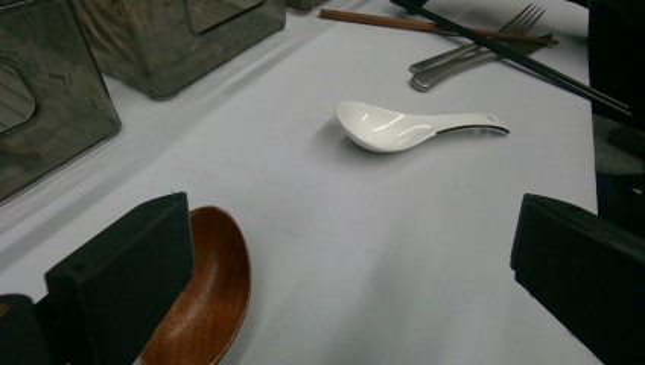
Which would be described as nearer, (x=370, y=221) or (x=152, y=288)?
(x=152, y=288)

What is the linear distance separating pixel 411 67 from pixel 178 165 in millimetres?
201

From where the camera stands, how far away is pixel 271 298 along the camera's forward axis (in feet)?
0.462

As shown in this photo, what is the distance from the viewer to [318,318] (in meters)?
0.138

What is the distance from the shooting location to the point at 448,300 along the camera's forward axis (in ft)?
0.492

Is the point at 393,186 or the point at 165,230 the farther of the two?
the point at 393,186

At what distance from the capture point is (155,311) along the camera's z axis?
0.069 metres

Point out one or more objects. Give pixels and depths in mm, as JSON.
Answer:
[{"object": "white ceramic spoon", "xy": [414, 125], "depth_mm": 209}, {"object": "brown wooden spoon", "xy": [207, 297], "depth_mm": 129}]

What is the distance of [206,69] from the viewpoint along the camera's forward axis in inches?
9.13

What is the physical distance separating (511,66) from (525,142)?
11.3 centimetres

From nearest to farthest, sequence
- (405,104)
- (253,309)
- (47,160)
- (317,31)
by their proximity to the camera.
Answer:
(253,309) → (47,160) → (405,104) → (317,31)

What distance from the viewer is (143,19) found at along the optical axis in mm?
179

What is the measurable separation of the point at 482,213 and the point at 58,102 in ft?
0.740

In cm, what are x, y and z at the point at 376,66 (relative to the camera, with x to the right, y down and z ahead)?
(4.7, -9.7, 27.5)

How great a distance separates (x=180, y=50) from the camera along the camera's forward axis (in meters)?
0.206

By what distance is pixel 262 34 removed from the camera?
27.2 cm

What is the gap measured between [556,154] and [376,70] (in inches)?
5.71

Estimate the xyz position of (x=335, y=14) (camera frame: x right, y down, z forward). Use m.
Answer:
(0.014, -0.164, 0.321)
